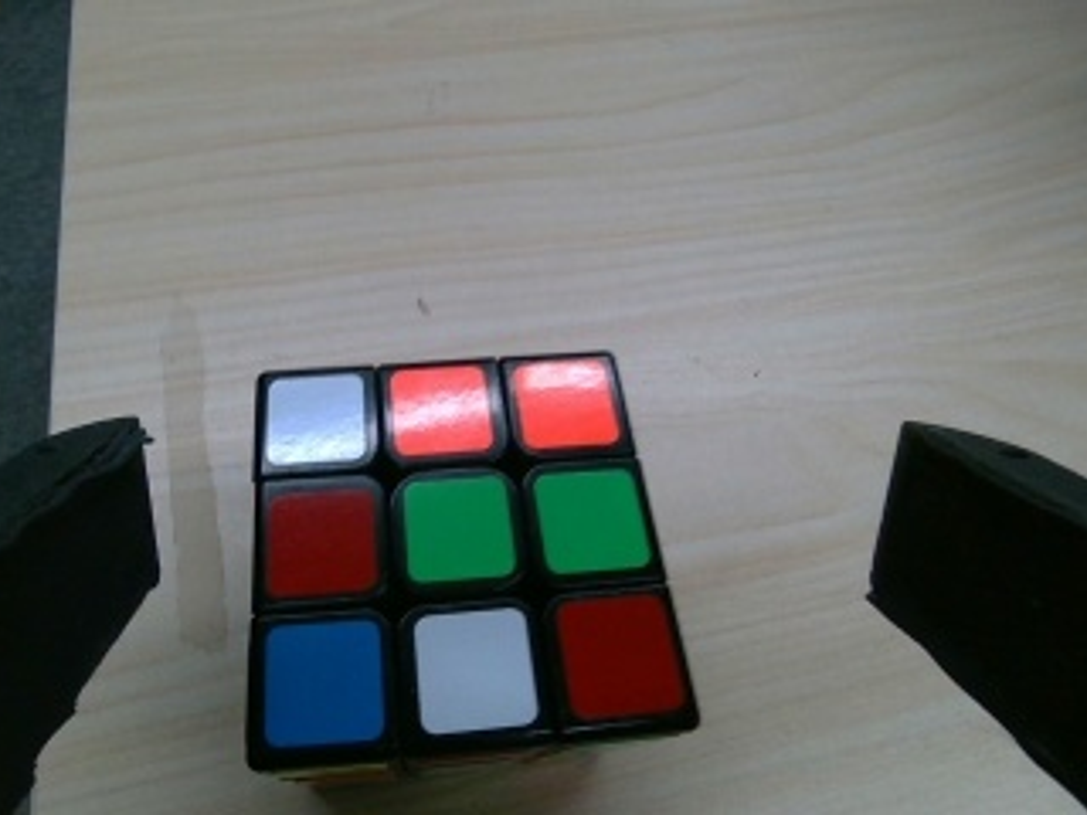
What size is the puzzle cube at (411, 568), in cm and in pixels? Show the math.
Real span ≈ 5.4 cm
Opposite edges: (256, 578), (660, 554)
Span in the image = √((660 - 256)² + (578 - 554)²) = 405 px
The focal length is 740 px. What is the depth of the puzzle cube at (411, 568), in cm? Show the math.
Distance = focal length · real span / span in the image = 740 · 5.4 / 405 = 9.9 cm
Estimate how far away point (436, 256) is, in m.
0.198
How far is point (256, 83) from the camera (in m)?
0.229
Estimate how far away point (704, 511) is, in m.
0.167
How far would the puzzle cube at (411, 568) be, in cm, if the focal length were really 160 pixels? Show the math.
Distance = focal length · real span / span in the image = 160 · 5.4 / 405 = 2.1 cm
